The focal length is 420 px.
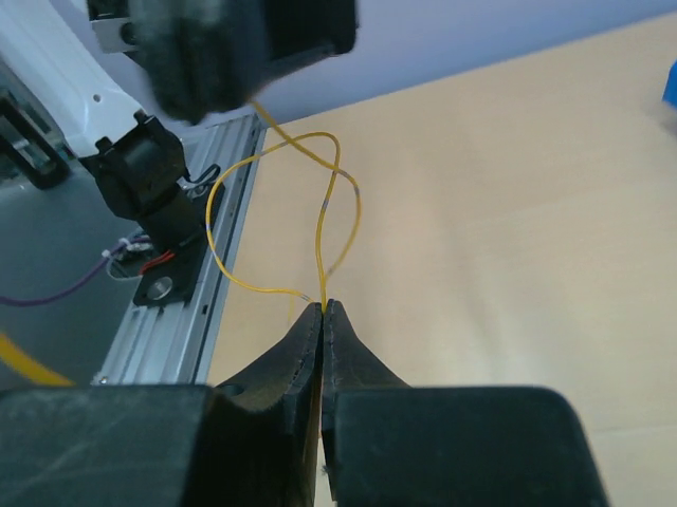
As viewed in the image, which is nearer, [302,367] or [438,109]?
[302,367]

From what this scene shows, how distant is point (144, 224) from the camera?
45.0 cm

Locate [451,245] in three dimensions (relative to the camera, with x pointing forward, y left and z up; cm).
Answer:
(37.8, -10.0, 1.0)

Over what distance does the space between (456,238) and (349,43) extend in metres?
0.28

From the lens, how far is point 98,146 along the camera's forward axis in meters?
0.37

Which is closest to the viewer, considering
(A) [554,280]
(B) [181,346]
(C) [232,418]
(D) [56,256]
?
(C) [232,418]

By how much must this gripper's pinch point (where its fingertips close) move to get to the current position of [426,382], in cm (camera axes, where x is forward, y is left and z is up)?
(14.9, -6.7, -7.1)

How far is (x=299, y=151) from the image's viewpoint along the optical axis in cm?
57.4

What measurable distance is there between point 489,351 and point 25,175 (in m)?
0.84

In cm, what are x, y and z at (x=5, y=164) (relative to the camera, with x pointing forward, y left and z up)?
(73.9, 59.9, 16.5)

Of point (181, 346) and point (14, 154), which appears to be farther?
point (14, 154)

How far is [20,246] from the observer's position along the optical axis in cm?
63.5

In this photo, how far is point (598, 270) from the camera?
31.6cm

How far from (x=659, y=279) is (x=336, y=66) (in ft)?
1.70

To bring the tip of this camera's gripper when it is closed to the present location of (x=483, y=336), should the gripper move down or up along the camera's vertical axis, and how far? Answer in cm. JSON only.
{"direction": "down", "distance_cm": 4.0}

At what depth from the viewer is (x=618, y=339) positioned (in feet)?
0.91

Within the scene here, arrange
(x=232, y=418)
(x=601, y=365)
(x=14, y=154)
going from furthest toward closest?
(x=14, y=154) → (x=601, y=365) → (x=232, y=418)

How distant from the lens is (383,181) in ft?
1.55

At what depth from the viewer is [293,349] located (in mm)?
98

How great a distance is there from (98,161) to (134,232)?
161mm

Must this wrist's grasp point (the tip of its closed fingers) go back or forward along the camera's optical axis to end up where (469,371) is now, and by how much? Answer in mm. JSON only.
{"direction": "forward", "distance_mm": 145}

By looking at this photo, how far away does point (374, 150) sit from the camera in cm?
52.1

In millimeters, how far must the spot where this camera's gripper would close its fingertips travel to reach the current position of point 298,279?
262

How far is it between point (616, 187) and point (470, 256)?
0.14m

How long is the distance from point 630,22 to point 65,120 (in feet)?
2.40

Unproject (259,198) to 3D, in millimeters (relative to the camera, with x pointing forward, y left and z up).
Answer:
(527, 102, 73)

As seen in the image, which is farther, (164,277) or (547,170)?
(164,277)
